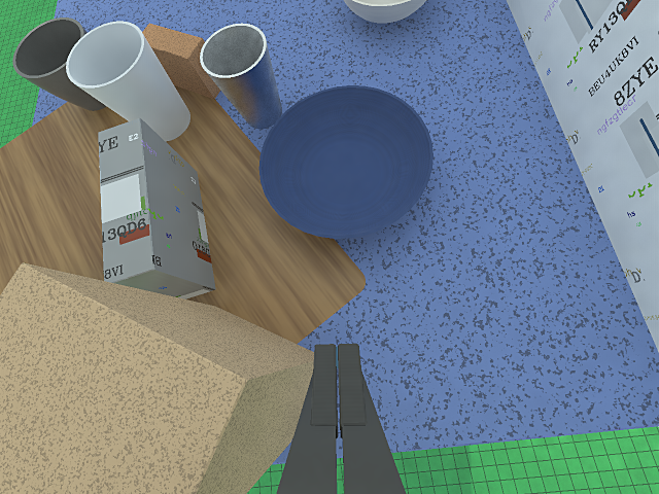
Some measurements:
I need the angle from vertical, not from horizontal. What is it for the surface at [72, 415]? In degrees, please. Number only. 90
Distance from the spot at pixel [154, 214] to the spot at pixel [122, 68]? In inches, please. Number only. 9.4
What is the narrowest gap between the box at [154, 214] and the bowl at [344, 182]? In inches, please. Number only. 3.4
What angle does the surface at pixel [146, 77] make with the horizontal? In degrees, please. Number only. 83
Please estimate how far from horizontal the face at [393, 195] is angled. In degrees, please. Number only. 33
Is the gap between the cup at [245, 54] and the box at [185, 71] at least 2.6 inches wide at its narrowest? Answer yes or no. No
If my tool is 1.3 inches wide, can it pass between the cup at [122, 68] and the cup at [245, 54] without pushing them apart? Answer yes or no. Yes
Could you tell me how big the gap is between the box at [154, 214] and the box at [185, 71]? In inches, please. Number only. 4.4
